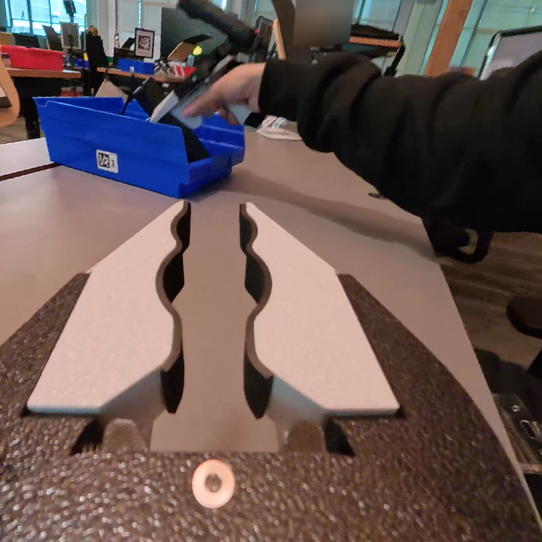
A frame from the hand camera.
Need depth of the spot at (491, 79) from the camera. about 361 millimeters
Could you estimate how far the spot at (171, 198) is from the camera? about 487 millimeters
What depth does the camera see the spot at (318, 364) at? about 76 millimeters
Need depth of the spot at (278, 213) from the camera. about 516 millimeters
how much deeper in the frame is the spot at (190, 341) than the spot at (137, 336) about 177 millimeters
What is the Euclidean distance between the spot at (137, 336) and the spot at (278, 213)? about 453 millimeters
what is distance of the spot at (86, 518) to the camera about 46 millimeters
